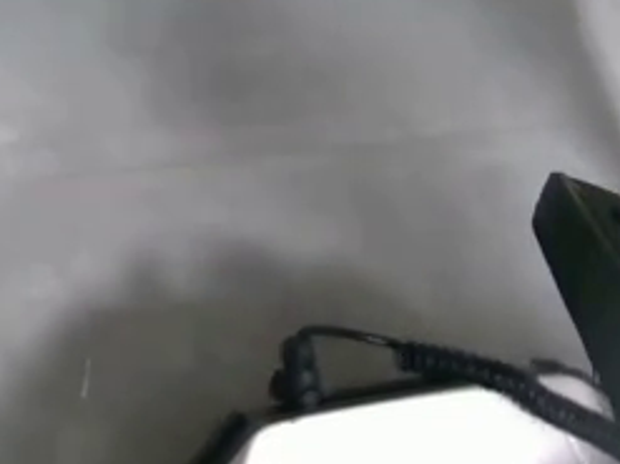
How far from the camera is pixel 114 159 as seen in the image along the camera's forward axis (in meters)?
0.75

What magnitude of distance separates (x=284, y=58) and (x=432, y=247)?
0.24m

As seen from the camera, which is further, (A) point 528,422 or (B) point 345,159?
(B) point 345,159

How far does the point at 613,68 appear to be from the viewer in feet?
3.01

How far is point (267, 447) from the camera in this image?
519mm

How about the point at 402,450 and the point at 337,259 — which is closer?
the point at 402,450

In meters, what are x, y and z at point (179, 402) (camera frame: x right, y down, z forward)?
(-0.121, 0.156, 0.741)

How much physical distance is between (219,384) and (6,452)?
0.664 feet

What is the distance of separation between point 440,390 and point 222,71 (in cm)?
38.9

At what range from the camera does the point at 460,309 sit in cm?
83.5

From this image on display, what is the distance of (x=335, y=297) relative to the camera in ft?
2.62

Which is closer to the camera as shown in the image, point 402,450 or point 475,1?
point 402,450

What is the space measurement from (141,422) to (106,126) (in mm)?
277

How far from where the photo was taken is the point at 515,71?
884 millimetres

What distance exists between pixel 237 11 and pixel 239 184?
17.0cm

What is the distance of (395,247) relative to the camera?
82.3 cm

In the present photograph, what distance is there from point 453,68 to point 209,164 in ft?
0.89

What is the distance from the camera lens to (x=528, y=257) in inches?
33.84

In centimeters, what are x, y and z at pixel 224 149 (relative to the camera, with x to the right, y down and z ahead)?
(-8.4, -8.0, 78.6)

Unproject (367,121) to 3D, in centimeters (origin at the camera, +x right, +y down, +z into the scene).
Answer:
(5.3, -11.0, 83.2)

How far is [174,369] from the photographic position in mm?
743
